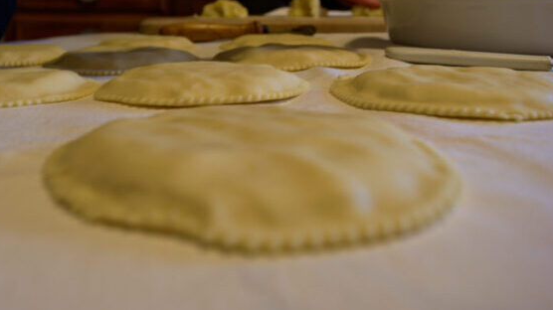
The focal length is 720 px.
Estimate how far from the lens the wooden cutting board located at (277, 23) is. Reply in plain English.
It's 87.8 centimeters away.
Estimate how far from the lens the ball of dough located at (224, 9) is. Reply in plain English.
It's 100.4 centimeters away.
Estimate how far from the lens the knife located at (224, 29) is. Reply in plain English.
It's 87.1 centimeters away.
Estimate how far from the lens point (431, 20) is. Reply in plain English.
It's 71.2 centimeters away.
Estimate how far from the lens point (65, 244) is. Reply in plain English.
It's 40.3 centimeters away.
